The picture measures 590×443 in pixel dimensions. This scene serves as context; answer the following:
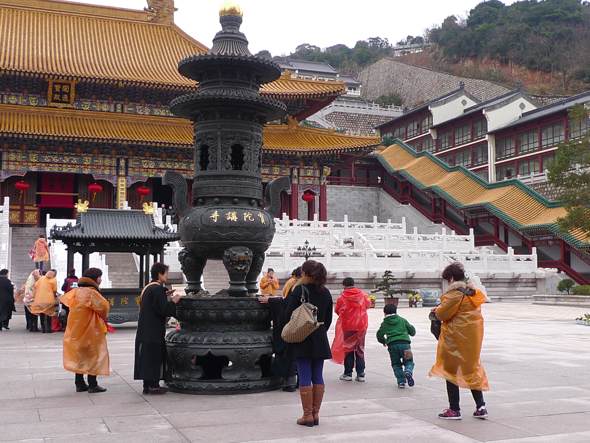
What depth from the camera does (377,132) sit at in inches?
2127

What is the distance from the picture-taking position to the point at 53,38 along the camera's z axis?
2975cm

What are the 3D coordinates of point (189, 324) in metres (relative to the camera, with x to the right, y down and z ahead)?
(-1.09, 1.07, 6.72)

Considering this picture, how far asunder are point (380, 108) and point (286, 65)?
1196cm

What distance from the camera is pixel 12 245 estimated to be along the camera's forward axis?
21.8 meters

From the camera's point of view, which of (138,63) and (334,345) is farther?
(138,63)

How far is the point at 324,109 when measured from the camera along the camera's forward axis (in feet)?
184

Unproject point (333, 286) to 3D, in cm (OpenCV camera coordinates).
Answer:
(122, 203, 2040)

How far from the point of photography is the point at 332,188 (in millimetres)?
39600

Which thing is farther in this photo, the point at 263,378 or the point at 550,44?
the point at 550,44

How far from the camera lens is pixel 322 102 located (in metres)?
30.5

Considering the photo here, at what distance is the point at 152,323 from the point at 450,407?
290 cm

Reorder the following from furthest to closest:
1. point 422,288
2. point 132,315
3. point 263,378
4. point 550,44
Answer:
point 550,44 → point 422,288 → point 132,315 → point 263,378

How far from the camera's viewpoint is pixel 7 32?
95.5ft

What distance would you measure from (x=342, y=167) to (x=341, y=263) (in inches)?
788

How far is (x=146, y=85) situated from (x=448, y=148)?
83.2 ft

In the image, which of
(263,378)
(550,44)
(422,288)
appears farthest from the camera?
(550,44)

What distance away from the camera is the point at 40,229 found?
23.9 meters

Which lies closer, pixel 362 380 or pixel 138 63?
pixel 362 380

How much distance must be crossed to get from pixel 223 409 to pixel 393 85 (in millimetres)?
68106

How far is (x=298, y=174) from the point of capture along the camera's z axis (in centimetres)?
3029

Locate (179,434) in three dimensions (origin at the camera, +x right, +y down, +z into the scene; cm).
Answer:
(-83, 153, 468)

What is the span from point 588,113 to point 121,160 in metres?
18.6
